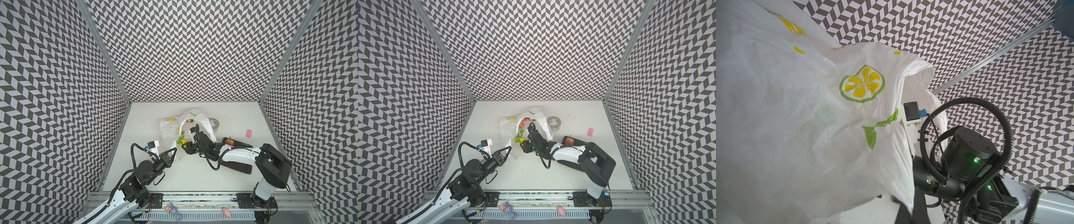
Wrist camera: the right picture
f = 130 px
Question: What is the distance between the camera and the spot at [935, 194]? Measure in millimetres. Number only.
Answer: 216

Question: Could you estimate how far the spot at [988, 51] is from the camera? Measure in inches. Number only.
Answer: 31.8

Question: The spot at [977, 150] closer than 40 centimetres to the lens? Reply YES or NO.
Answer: YES

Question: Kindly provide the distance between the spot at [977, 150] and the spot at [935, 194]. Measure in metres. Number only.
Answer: 0.100

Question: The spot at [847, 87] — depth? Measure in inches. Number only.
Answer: 7.0

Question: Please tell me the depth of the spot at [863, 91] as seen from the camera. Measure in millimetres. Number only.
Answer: 179

